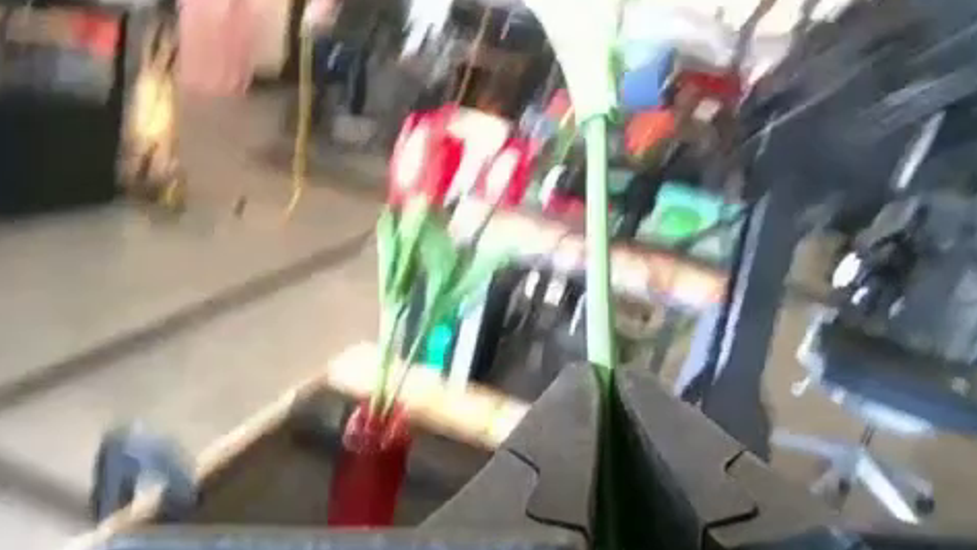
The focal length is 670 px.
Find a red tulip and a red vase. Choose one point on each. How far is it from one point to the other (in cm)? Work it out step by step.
Red tulip: at (429, 147), depth: about 37.1 cm
Red vase: at (365, 474), depth: about 47.6 cm
Offset in the image plane: about 22.2 cm
Depth offset = 47.6 - 37.1 = 10.5 cm
Straight-line distance = sqrt(offset in the image plane^2 + depth offset^2) = sqrt(22.2^2 + 10.5^2) = 24.6 cm
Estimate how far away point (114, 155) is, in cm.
328.7
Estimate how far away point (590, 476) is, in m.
0.068
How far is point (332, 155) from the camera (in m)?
5.339
